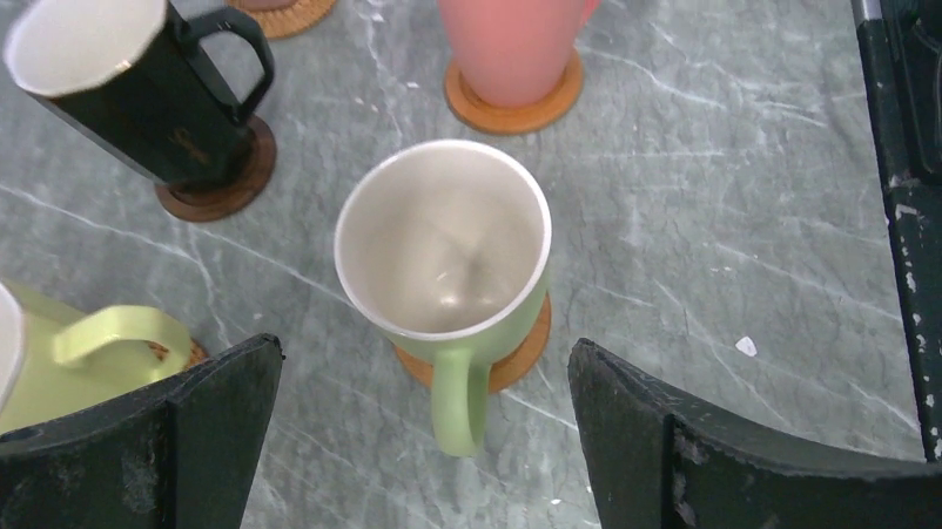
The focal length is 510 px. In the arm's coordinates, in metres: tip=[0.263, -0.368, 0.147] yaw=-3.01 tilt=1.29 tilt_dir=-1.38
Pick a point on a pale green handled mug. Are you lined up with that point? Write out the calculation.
Pale green handled mug: at (442, 239)
Spot straight below the gripper: (442, 371)
Offset right in the image ≈ -0.009 m
Offset up in the image ≈ 0.073 m
Image right, in the arm's axes = (cos(yaw), sin(yaw)) = (cos(-3.01), sin(-3.01)) = (-0.991, -0.131)
Image up, in the arm's axes = (-sin(yaw), cos(yaw)) = (0.131, -0.991)
Move = offset right · image right + offset up · image up = -0.009 · (-0.991, -0.131) + 0.073 · (0.131, -0.991) = (0.018, -0.071) m
New position = tip + move = (0.263, -0.368) + (0.018, -0.071) = (0.281, -0.439) m
Length of the move = √(0.018² + (-0.071)²) = 0.073 m
Lined up (within 0.02 m)? 0.073 ≥ 0.02, so no
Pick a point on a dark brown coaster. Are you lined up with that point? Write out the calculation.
Dark brown coaster: at (214, 204)
Spot straight below the gripper: (442, 371)
Offset right in the image ≈ -0.170 m
Offset up in the image ≈ 0.134 m
Image right, in the arm's axes = (cos(yaw), sin(yaw)) = (cos(-3.01), sin(-3.01)) = (-0.991, -0.131)
Image up, in the arm's axes = (-sin(yaw), cos(yaw)) = (0.131, -0.991)
Move = offset right · image right + offset up · image up = -0.170 · (-0.991, -0.131) + 0.134 · (0.131, -0.991) = (0.186, -0.111) m
New position = tip + move = (0.263, -0.368) + (0.186, -0.111) = (0.449, -0.479) m
Length of the move = √(0.186² + (-0.111)²) = 0.217 m
Lined up (within 0.02 m)? 0.217 ≥ 0.02, so no
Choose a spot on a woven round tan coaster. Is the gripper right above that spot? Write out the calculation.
Woven round tan coaster: at (486, 117)
Spot straight below the gripper: (442, 371)
Offset right in the image ≈ 0.011 m
Offset up in the image ≈ 0.183 m
Image right, in the arm's axes = (cos(yaw), sin(yaw)) = (cos(-3.01), sin(-3.01)) = (-0.991, -0.131)
Image up, in the arm's axes = (-sin(yaw), cos(yaw)) = (0.131, -0.991)
Move = offset right · image right + offset up · image up = 0.011 · (-0.991, -0.131) + 0.183 · (0.131, -0.991) = (0.013, -0.183) m
New position = tip + move = (0.263, -0.368) + (0.013, -0.183) = (0.276, -0.551) m
Length of the move = √(0.013² + (-0.183)²) = 0.183 m
Lined up (within 0.02 m)? 0.183 ≥ 0.02, so no
